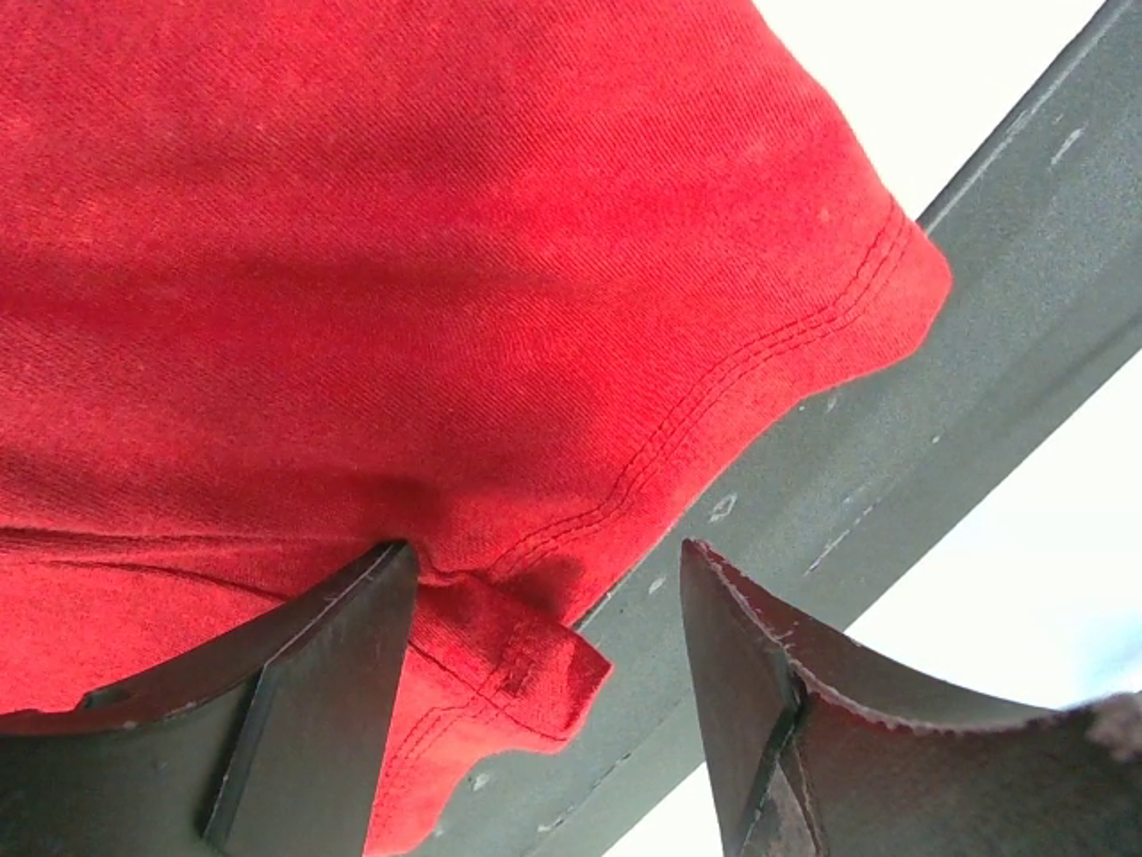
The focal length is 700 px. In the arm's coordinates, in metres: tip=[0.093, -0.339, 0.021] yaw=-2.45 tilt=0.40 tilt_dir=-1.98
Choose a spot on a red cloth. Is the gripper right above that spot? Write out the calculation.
Red cloth: at (461, 277)
Where the gripper would land: (538, 537)
Offset right in the image ≈ -0.009 m
Offset up in the image ≈ 0.060 m
Image right, in the arm's axes = (cos(yaw), sin(yaw)) = (cos(-2.45), sin(-2.45)) = (-0.770, -0.638)
Image up, in the arm's axes = (-sin(yaw), cos(yaw)) = (0.638, -0.770)
Move = offset right · image right + offset up · image up = -0.009 · (-0.770, -0.638) + 0.060 · (0.638, -0.770) = (0.045, -0.040) m
Target = tip + move = (0.093, -0.339) + (0.045, -0.040) = (0.138, -0.379) m
Distance to move = √(0.045² + (-0.040)²) = 0.060 m
Lined up (within 0.02 m)? 0.060 ≥ 0.02, so no
